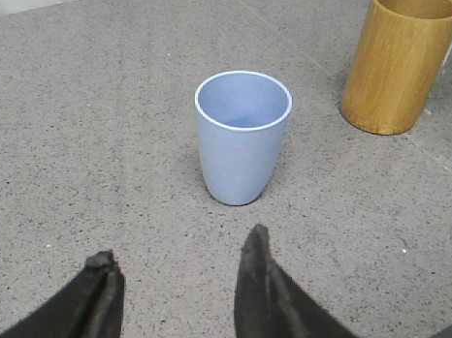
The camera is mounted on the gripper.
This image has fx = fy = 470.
- I need the length of the cup at (243,107).
- Probably 11.8 centimeters.
- Give your best guess for how wide the cup at (243,107) is.
- I'd put it at 6.8 centimeters.
- Checking: how far is the cup at (243,107) from my camera right now?
- Around 42.9 centimeters.
